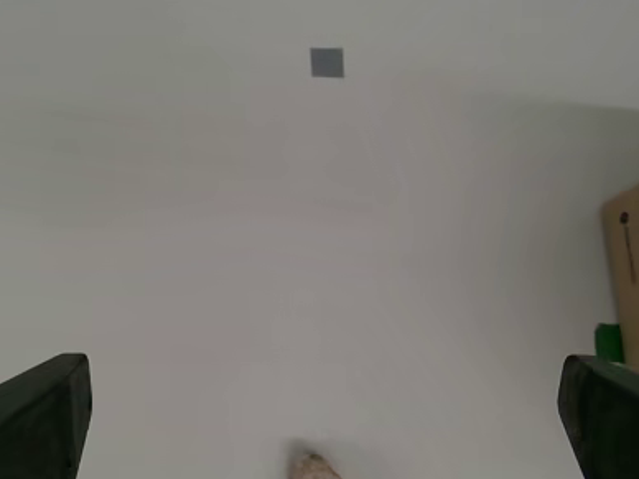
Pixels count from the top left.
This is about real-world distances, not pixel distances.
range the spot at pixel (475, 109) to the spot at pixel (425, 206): 8.2 cm.
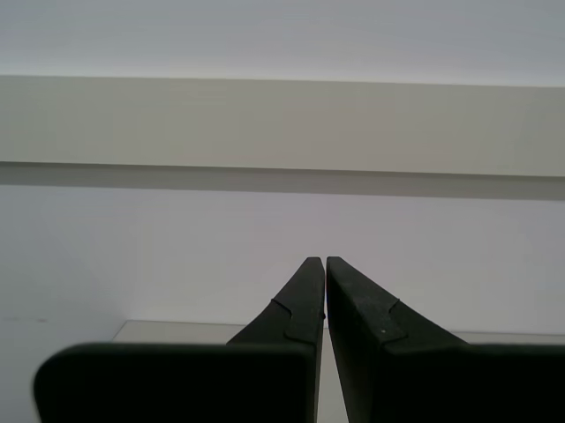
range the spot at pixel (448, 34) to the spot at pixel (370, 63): 10.3 cm.
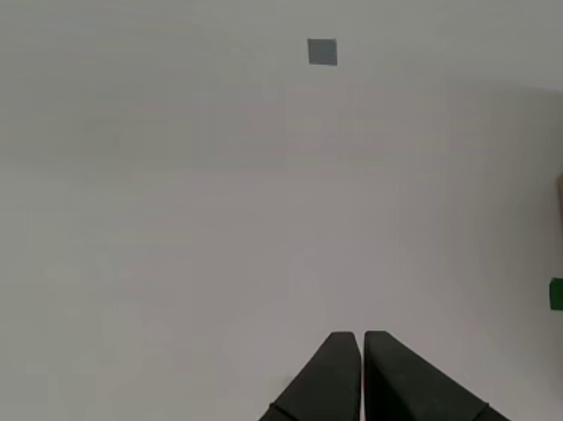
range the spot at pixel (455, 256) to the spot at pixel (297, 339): 13.3 cm.
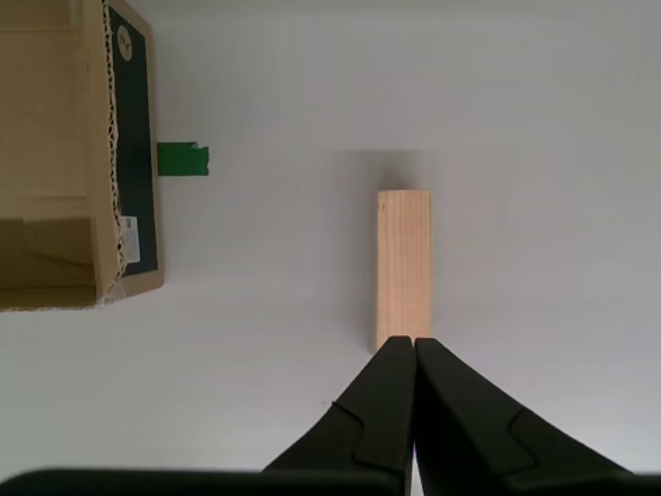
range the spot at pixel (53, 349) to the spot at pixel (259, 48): 28.5 cm.
